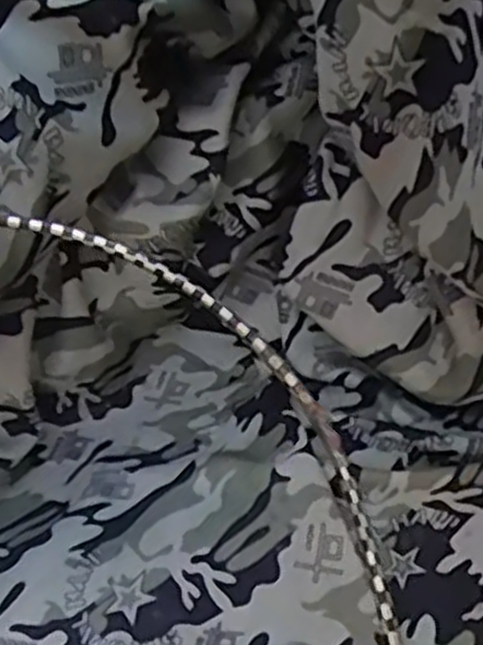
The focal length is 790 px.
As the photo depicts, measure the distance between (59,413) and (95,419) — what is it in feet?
0.074

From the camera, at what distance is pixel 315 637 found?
371 mm

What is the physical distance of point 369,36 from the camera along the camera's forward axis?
301 millimetres

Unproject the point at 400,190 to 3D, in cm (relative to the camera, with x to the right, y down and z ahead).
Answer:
(6.7, -5.6, 34.8)

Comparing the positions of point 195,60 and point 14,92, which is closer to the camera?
point 14,92

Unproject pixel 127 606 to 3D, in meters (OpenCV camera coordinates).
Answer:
(-0.054, 0.133, 0.361)

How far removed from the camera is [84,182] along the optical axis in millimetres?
364

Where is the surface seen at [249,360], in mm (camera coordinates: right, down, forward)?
(4, 24, 485)

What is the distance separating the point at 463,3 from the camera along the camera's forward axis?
0.279 metres

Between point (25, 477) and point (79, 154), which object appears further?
point (25, 477)

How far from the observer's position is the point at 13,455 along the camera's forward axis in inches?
16.08

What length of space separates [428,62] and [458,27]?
17mm

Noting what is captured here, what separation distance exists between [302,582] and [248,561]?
1.06 inches

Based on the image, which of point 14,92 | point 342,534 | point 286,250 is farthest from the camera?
point 286,250

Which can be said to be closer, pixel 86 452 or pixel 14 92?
pixel 14 92

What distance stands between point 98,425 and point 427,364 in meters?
0.190

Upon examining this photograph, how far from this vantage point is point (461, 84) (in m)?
0.296

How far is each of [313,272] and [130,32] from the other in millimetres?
149

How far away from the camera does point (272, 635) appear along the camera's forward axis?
37.0 centimetres

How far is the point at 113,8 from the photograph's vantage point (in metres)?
0.340

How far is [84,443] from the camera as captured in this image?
450 mm

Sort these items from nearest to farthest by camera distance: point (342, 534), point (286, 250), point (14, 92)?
point (14, 92)
point (342, 534)
point (286, 250)
